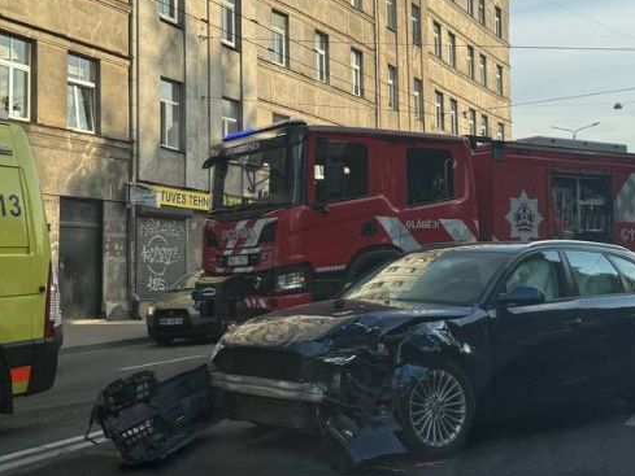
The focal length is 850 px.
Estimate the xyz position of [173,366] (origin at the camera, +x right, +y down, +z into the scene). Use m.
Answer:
(-1.92, 1.71, 11.43)

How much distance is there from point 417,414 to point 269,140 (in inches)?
225

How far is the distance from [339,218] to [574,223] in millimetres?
4513

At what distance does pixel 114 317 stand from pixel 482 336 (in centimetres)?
1571

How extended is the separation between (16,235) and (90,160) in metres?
13.4

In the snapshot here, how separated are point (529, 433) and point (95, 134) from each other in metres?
15.8

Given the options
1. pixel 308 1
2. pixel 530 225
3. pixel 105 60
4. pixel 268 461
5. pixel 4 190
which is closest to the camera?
pixel 268 461

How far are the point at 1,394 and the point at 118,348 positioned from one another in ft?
28.6

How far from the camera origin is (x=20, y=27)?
60.1 feet

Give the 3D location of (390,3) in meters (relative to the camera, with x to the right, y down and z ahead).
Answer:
(3.12, -10.07, 36.26)

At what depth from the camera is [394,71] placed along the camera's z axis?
3650 centimetres

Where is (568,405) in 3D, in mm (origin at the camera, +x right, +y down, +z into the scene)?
(2208, 1474, 7610)

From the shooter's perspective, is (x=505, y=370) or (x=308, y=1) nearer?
(x=505, y=370)

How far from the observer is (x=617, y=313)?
24.5ft

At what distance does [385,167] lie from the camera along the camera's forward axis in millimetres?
11159

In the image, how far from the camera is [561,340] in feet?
22.6

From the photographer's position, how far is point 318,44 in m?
30.5

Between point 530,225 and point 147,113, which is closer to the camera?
point 530,225

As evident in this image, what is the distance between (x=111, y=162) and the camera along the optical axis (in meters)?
20.8

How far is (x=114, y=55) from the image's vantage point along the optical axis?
2101 centimetres

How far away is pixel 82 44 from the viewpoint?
20.0 m

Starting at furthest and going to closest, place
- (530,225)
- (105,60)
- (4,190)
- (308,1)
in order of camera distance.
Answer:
(308,1)
(105,60)
(530,225)
(4,190)
